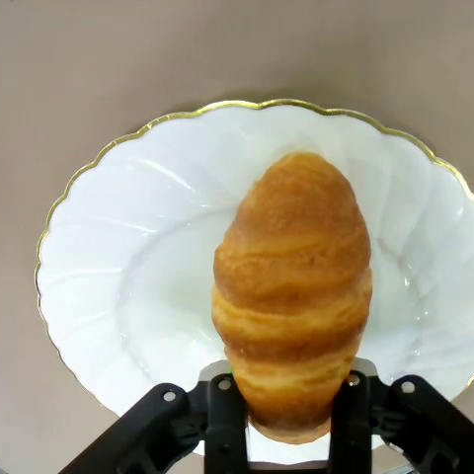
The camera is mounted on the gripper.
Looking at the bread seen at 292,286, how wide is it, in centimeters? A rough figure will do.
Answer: Something like 5 cm.
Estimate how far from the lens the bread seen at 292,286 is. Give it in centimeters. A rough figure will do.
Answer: The camera is 9 cm from the bread seen at 292,286.
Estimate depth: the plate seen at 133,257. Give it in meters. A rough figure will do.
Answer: I'd say 0.13 m.
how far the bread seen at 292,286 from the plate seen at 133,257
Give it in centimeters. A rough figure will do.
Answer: Around 7 cm, point to point.
